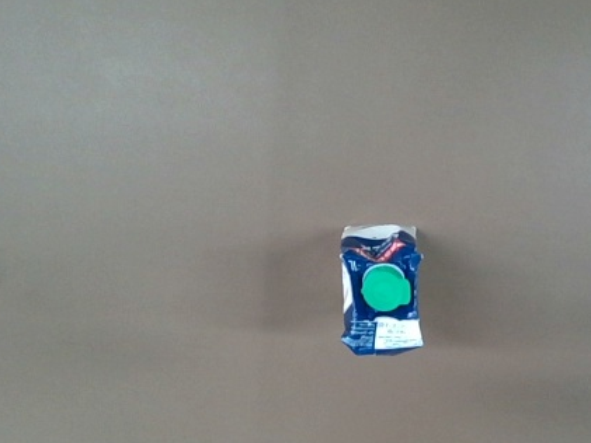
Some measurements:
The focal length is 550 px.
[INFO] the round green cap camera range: 15.3 inches
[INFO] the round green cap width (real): 1.3 inches
